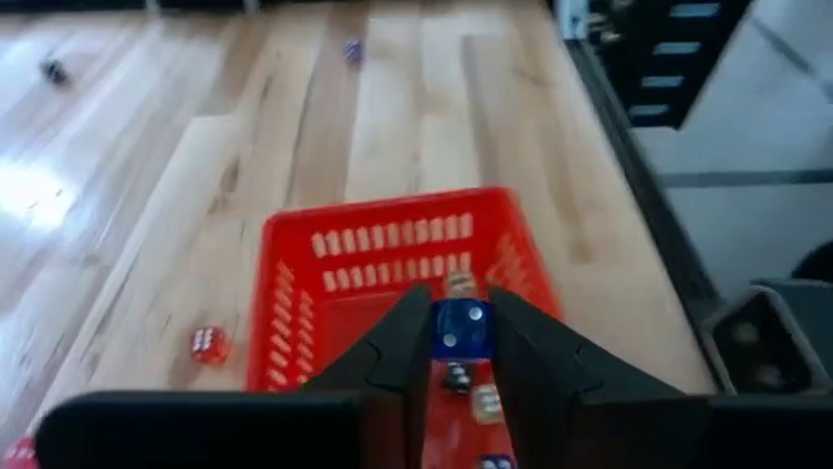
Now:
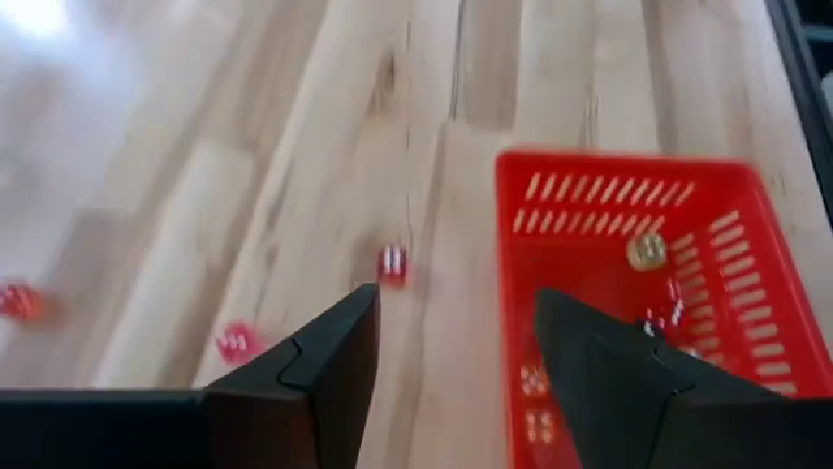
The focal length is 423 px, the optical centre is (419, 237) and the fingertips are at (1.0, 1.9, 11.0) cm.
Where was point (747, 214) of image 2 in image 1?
[513, 230]
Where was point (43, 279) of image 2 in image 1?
out of view
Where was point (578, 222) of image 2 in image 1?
[388, 271]
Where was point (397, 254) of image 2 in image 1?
[209, 336]
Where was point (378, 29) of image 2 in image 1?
[227, 144]
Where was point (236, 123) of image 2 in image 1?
[82, 246]
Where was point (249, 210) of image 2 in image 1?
[80, 322]
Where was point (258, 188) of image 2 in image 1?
[93, 300]
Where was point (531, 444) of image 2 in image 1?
out of view
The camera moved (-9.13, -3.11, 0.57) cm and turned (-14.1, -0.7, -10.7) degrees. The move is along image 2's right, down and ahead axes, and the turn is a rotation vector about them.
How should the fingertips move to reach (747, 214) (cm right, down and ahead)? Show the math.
Match in image 1: (513, 230)
Lens distortion: small
Without the rotation = (513, 230) rotated by (14.1, 0.7, 10.7) degrees = (531, 143)
Parallax in x = 531 - 747 = -216 px
Pixels from centre = 531 - 419 = 112 px
Depth = (focal length * move right - pixels from centre * move ahead) / parallax = (423 * (-9.13) - 112 * 0.57) / (-216) = (-3861.99 - 63.84) / (-216) = -3925.83 / (-216) = 18.2 cm
Right of the camera ≈ 14.4 cm
Down from the camera ≈ -1.0 cm
From the fingertips = (right, down, depth) - fingertips = (14.4, -1.0, 18.2) - (1.0, 1.9, 11.0) = (13.4, -2.9, 7.2) cm
Is that point where the fingertips would close? no
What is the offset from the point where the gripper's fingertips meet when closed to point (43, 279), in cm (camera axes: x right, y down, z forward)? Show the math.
Match in image 1: out of view, so can't triangulate
Depth ≈ 20.1 cm
Right of the camera ≈ -18.1 cm
Down from the camera ≈ 2.0 cm
From the fingertips = (right, down, depth) - fingertips = (-18.1, 2.0, 20.1) - (1.0, 1.9, 11.0) = (-19.1, 0.1, 9.1) cm
Is that point where the fingertips would close? no
